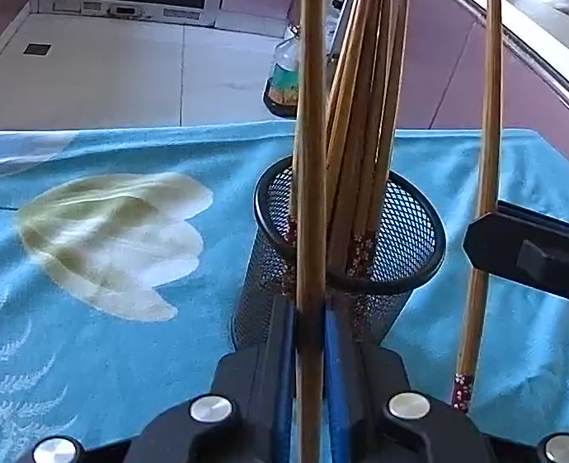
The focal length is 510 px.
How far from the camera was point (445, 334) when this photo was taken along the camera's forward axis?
31.1 cm

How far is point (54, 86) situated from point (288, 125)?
157.1 cm

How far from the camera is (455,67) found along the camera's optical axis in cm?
97.5

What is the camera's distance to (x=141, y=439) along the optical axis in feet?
0.25

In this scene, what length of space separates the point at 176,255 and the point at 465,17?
0.88m

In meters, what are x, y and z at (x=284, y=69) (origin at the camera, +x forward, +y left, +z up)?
(1.733, 0.001, 0.569)

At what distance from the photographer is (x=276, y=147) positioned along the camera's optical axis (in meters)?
0.40

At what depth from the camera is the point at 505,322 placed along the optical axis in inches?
13.04

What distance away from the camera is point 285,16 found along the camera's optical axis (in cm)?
233.6

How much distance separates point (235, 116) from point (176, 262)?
155.8 cm

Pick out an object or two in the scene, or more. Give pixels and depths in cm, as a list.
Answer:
- chopsticks (367, 109): 24.4 cm
- chopstick (311, 175): 11.2 cm
- cup (387, 224): 26.7 cm

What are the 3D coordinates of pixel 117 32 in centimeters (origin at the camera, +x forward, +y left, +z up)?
(209.1, 76.8, 88.4)

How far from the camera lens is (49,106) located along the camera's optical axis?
5.215 ft

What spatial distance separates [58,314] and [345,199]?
166 millimetres

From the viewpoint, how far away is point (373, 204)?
0.25 m

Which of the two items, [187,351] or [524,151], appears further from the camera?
[524,151]

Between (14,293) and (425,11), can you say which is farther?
(425,11)

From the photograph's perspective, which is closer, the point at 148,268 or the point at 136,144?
the point at 148,268
